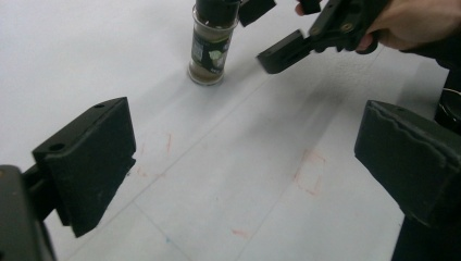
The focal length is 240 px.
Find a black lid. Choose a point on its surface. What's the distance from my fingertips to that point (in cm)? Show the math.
Where the fingertips would meet: pixel (241, 120), depth ~ 10.8 cm
Black lid: pixel (216, 11), depth ~ 19.2 cm
Forward = object depth - fingertip depth = 19.2 - 10.8 = 8.4 cm
Right of the fingertips ~ -1.6 cm
Down from the fingertips ~ -9.3 cm
Straight-line distance = sqrt(forward**2 + right**2 + down**2) = sqrt(8.4**2 + (-1.6)**2 + (-9.3)**2) = 12.6 cm
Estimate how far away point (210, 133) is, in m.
0.24
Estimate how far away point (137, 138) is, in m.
0.22
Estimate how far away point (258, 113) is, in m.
0.26
